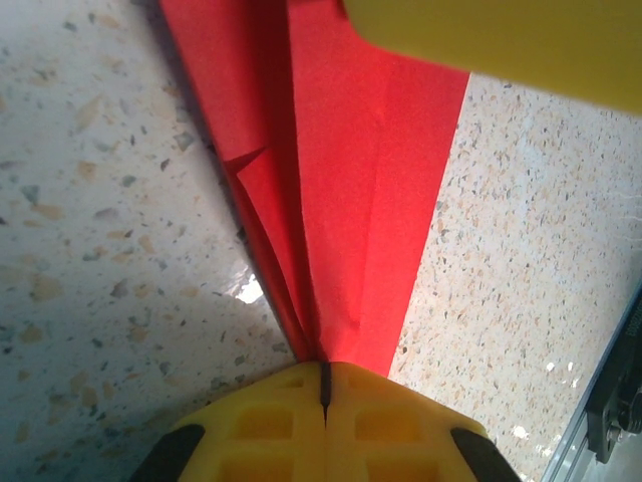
In the actual world, the red paper near (x=351, y=201) is how far from the speckled counter near (x=100, y=201)? Report lengths in centimetres. Roughly is fine. Return JSON.
Answer: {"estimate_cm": 5}
In the actual world, the surface at (x=334, y=362) is how far from the surface at (x=467, y=233)? Report lengths in centimetres. Roughly is fine. Return JSON.
Answer: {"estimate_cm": 7}
In the actual world, the surface at (x=303, y=215) is how far from the surface at (x=603, y=368)? Report lengths in centimetres. Roughly is fine. Return JSON.
Answer: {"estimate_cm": 31}
In the actual world, the surface at (x=472, y=300) is how far from the surface at (x=119, y=405)? Report lengths in centimetres. Roughly is fine. Return JSON.
Answer: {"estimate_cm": 12}
the depth at the speckled counter near (x=100, y=201)? Report lengths in centimetres. Roughly is fine. Return JSON.
Answer: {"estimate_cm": 6}
Could you estimate how far the surface at (x=472, y=300) is from the camera? Report lengths in centimetres. Roughly is fine. Return JSON.
Answer: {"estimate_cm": 14}
